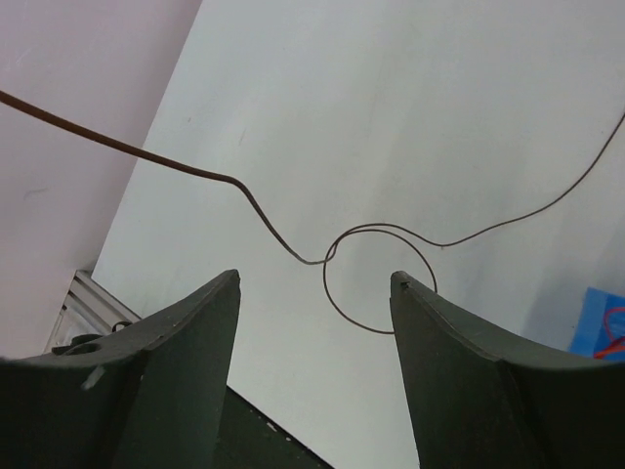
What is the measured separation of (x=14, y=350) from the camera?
0.676 m

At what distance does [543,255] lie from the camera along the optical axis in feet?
1.089

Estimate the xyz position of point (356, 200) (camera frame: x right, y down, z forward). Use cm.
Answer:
(4.6, -4.2, 44.2)

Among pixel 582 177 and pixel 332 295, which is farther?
pixel 332 295

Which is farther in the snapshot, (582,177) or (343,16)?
(343,16)

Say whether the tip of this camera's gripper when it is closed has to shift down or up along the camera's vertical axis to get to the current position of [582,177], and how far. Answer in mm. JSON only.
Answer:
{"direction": "up", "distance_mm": 69}

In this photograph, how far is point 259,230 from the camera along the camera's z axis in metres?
0.509

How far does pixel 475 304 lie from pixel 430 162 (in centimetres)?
15.3

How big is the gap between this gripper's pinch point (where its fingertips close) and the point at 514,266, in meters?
0.263

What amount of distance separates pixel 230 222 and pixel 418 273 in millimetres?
277

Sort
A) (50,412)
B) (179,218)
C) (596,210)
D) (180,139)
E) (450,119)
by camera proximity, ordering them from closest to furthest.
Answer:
1. (50,412)
2. (596,210)
3. (450,119)
4. (179,218)
5. (180,139)

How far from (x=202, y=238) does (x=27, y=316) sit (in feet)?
1.298

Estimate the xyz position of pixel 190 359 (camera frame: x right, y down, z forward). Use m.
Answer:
(-0.031, 0.030, 0.095)

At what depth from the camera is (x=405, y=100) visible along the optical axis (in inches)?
17.28

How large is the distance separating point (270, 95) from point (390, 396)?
1.412 ft

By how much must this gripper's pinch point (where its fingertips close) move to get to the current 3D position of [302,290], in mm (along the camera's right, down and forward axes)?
(-16, 46, 303)

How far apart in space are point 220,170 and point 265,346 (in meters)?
0.272

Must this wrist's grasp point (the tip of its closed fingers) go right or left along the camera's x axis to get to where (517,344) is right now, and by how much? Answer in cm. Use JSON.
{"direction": "right", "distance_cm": 4.3}

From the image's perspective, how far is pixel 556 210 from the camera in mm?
334

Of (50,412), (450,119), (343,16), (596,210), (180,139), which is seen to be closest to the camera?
(50,412)

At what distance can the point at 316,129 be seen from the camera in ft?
1.633

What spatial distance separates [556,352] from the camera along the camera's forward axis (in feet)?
0.246

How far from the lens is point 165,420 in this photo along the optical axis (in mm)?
79

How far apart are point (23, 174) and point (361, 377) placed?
614 millimetres

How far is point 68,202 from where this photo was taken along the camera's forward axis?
0.673 meters

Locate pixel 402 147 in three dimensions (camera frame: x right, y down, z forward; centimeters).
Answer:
(9.6, -10.1, 42.6)

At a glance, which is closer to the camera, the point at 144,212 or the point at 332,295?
the point at 332,295
